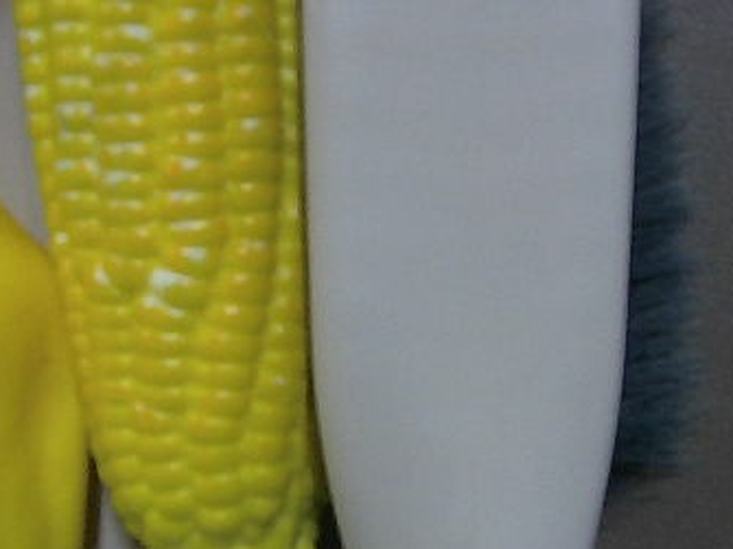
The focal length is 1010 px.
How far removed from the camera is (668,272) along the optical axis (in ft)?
0.538

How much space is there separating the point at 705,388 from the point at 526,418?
0.063 metres

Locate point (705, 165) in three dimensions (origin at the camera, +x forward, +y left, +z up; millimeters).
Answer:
(161, -54, 18)

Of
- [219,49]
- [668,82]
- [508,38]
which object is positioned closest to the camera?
[508,38]

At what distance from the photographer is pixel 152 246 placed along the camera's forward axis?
0.436 ft

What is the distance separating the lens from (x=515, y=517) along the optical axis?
0.114 m

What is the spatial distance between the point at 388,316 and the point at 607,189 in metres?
0.029

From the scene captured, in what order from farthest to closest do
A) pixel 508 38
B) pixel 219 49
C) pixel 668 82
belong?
pixel 668 82 > pixel 219 49 > pixel 508 38

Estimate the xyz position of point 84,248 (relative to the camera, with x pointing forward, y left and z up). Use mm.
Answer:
(137, 38, 4)

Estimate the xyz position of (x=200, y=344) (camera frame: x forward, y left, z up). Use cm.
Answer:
(13.7, 2.2, -0.9)

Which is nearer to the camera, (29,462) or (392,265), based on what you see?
(392,265)

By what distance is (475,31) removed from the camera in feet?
0.353

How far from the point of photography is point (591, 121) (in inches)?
4.41

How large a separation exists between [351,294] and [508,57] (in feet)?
0.103

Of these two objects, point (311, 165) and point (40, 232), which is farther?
point (40, 232)

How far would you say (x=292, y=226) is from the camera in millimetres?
135

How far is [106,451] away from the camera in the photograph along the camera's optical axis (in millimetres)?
143

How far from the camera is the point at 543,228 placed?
0.111m

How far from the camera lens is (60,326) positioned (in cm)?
14.6

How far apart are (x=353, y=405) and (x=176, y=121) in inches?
1.74

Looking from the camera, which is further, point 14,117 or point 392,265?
point 14,117

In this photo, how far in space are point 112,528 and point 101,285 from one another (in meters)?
0.055
